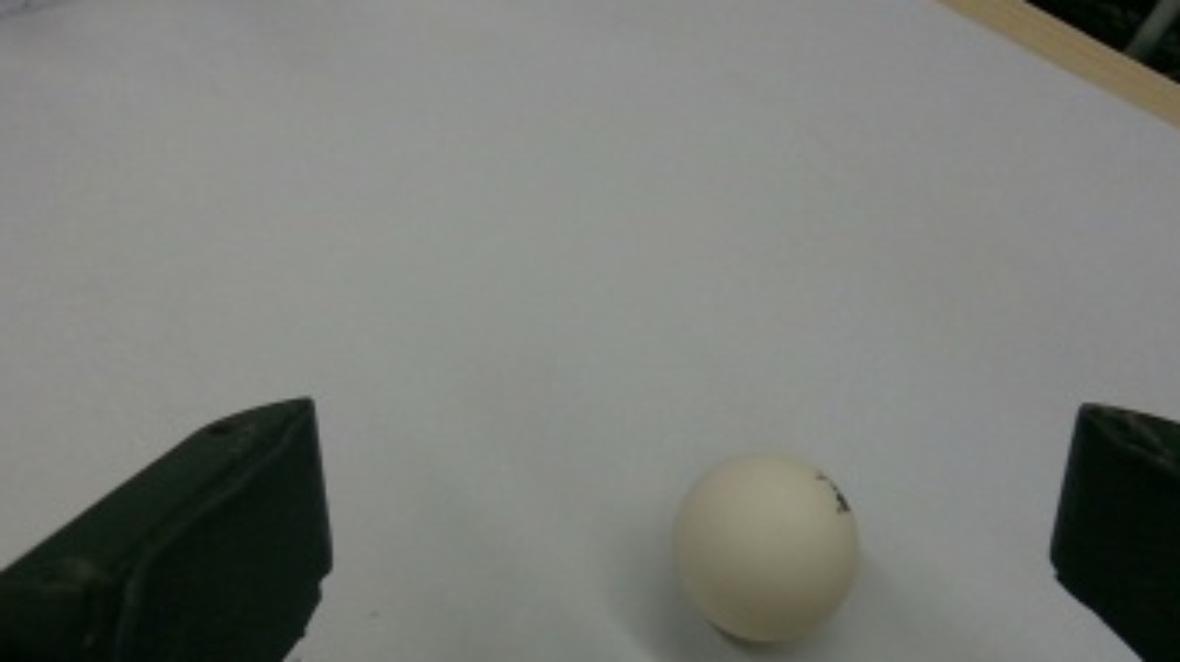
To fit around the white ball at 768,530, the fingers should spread 3.6 cm.
